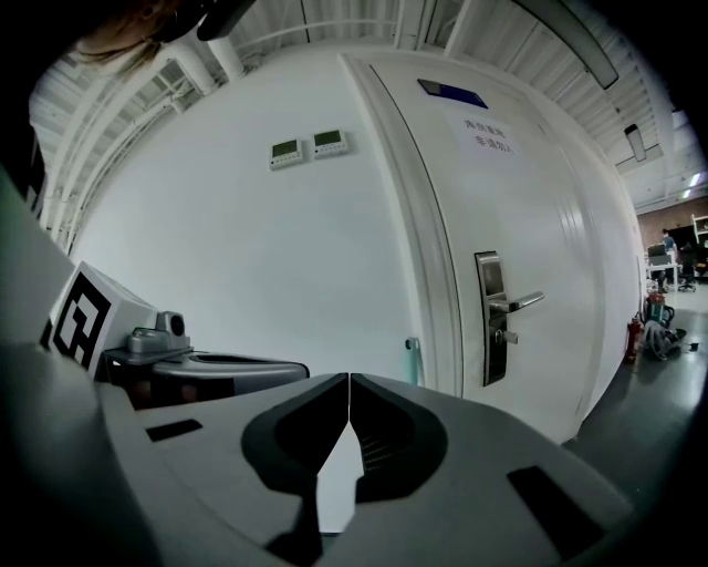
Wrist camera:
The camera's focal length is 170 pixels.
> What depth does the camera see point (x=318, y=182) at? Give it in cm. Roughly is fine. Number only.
34
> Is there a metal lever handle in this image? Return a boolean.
true
